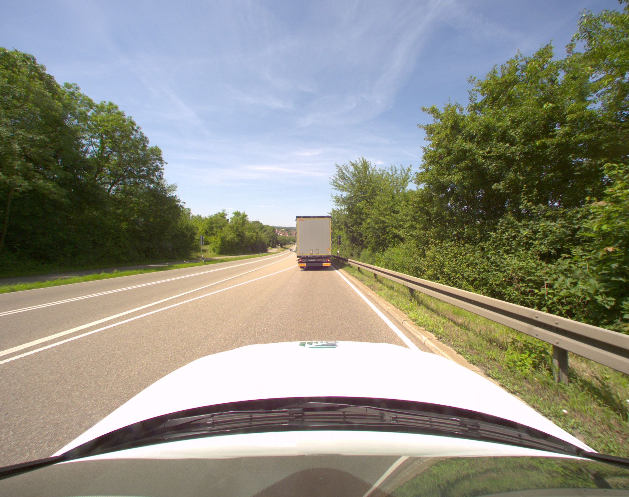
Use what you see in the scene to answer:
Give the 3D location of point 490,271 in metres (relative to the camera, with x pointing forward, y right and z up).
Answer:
(6.75, 4.92, -0.64)

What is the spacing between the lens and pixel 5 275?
49.4 ft

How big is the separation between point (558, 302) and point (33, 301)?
1401cm

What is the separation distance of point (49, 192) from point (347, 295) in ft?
68.0

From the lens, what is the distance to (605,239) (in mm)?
3725

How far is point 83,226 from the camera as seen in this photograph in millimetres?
23024

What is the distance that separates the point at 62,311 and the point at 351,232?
28.4 meters

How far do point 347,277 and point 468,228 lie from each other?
6.49 metres

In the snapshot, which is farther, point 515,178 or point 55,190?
point 55,190

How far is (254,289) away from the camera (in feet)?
31.2

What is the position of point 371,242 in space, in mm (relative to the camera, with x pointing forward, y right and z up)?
(21390, 5088, 525)

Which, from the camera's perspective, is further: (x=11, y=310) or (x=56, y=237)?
(x=56, y=237)

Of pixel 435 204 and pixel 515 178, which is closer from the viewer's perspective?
pixel 515 178

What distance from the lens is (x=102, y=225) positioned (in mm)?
23357

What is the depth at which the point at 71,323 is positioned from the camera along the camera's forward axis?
5220 mm

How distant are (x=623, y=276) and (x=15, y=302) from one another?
14.2 metres

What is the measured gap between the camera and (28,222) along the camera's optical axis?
57.1ft

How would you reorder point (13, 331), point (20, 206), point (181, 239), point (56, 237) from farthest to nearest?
point (181, 239)
point (56, 237)
point (20, 206)
point (13, 331)

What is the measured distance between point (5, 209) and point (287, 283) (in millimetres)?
21434

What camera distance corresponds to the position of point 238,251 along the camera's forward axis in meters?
69.7

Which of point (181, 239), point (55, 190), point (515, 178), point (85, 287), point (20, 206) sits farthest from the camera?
point (181, 239)

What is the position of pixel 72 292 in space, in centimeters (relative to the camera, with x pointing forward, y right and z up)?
(930, -925, -165)

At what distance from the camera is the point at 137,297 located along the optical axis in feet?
26.6
